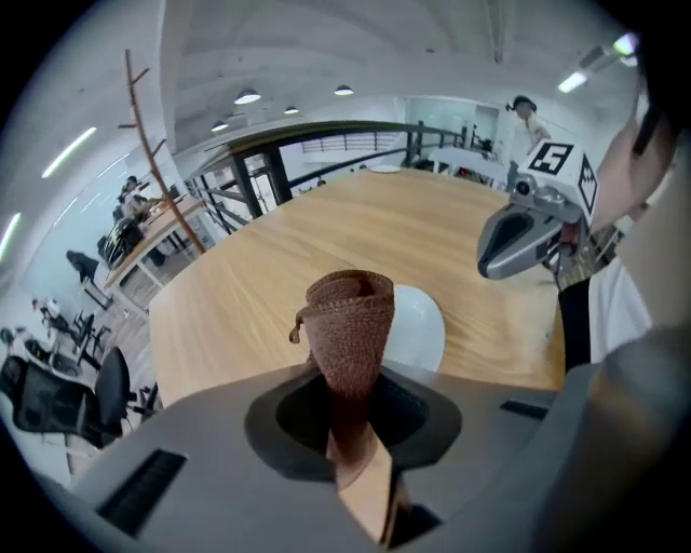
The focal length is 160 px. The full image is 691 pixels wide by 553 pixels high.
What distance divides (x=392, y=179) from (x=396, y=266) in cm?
53.3

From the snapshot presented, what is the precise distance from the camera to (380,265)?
27.8cm

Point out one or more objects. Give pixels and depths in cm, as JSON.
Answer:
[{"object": "plate", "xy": [422, 325], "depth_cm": 18.8}]

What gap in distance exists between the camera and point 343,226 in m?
0.38

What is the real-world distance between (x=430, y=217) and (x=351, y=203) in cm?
23.3

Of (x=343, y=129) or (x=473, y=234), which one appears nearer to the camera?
(x=473, y=234)

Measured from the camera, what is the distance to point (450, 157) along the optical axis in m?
1.46

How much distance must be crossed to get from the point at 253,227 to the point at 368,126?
934 mm

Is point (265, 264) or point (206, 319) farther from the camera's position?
point (265, 264)

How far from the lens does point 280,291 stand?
0.26 metres

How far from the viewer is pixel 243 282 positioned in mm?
286

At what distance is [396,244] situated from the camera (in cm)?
31.4

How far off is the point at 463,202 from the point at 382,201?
0.28m

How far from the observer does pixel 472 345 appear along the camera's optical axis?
166mm

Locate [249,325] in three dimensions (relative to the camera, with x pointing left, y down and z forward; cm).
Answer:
(14.6, 7.5, 22.1)

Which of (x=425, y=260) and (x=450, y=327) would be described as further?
(x=425, y=260)

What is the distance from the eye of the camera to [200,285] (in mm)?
297

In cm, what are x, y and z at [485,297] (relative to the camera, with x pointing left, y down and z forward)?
(-21.8, 3.3, 20.8)
